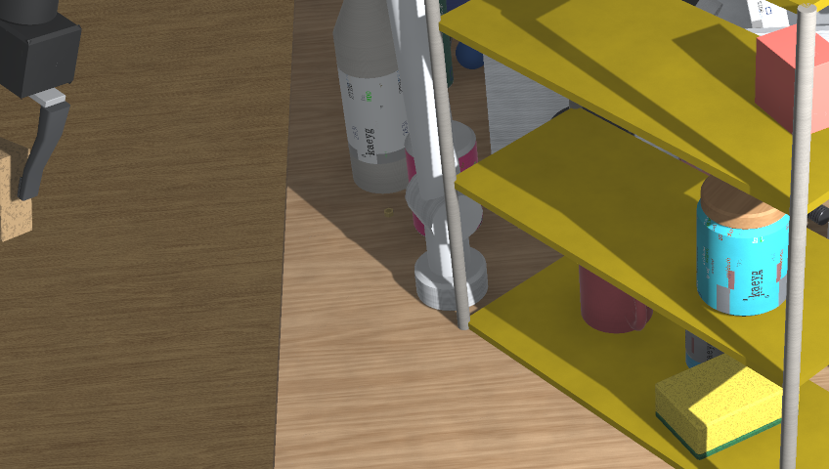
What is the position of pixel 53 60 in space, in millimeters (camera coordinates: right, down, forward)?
(-289, -140, 1472)

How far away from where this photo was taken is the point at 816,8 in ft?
4.060

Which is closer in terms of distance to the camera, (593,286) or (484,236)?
(593,286)

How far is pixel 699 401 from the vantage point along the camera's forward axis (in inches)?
64.35

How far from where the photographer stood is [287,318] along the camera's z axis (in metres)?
1.855

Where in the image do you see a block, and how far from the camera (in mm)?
[781,78], 1406 mm

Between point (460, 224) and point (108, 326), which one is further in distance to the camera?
point (108, 326)

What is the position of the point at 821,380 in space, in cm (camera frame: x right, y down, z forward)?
(37.9, 13.6, 171.1)

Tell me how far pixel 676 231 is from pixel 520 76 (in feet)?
1.230

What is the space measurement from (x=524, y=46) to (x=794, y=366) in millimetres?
355

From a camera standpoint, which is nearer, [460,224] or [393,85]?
[460,224]

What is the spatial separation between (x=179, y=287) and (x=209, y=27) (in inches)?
34.16

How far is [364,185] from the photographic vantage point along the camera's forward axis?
2.011 m

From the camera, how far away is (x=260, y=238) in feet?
10.764

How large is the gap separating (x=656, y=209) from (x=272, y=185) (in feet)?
6.001

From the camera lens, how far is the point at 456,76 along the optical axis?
2179mm

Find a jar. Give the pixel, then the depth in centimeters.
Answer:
(740, 250), 147.0 centimeters

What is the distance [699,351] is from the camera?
1.703m

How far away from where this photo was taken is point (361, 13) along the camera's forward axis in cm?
188.5
